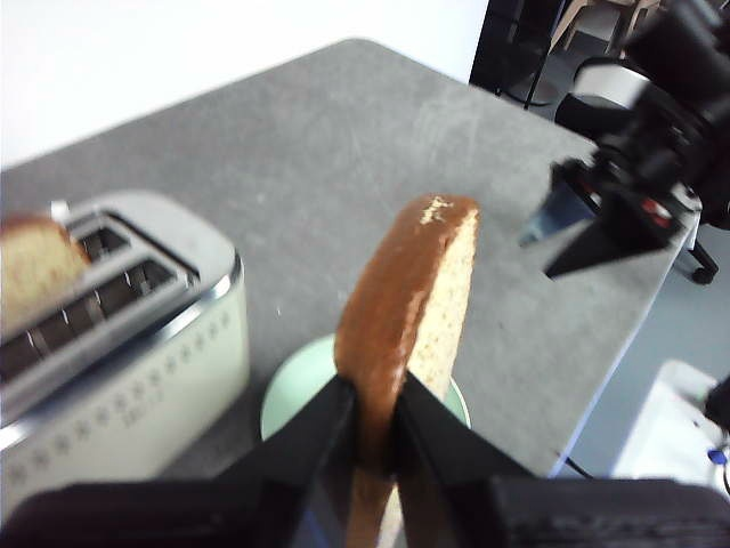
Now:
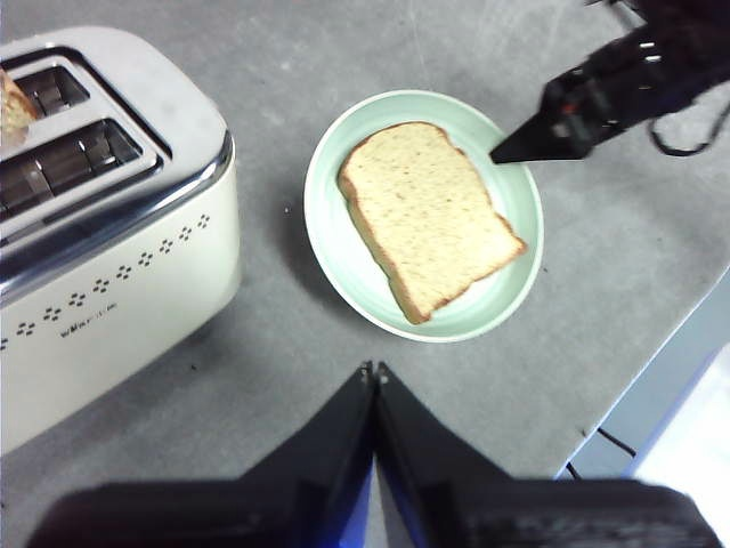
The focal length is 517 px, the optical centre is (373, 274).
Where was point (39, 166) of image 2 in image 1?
[97, 298]
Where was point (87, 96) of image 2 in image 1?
[127, 242]
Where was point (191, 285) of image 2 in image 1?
[214, 377]
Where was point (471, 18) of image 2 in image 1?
[404, 139]
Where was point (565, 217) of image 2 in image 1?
[509, 282]
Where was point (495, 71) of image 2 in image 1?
[431, 177]
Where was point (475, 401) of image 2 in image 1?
hidden
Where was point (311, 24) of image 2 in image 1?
[277, 163]
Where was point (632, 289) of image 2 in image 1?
[575, 331]
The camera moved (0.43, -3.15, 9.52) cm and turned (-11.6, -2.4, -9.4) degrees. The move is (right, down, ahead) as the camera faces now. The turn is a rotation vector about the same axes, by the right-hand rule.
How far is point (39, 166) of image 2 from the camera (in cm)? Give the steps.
Same point in image 1: (97, 298)
Lens distortion: small
Without the rotation = (97, 298) rotated by (11.6, 2.4, 9.4) degrees = (127, 150)
Disparity in x = 127 - 39 = 88 px
Pixels from centre = 127 - 373 = -246 px
Depth = (focal length · move right - pixels from centre · move ahead) / disparity = (517 · 0.43 - (-246) · 9.52) / 88 = (222.31 - (-2341.92)) / 88 = 2564.23 / 88 = 29.1 cm
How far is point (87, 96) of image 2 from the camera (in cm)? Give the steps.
Same point in image 1: (127, 242)
Lens distortion: small
Without the rotation = (127, 242) rotated by (11.6, 2.4, 9.4) degrees = (161, 97)
Disparity in x = 161 - 87 = 74 px
Pixels from centre = 161 - 373 = -212 px
Depth = (focal length · move right - pixels from centre · move ahead) / disparity = (517 · 0.43 - (-212) · 9.52) / 74 = (222.31 - (-2018.24)) / 74 = 2240.55 / 74 = 30.3 cm
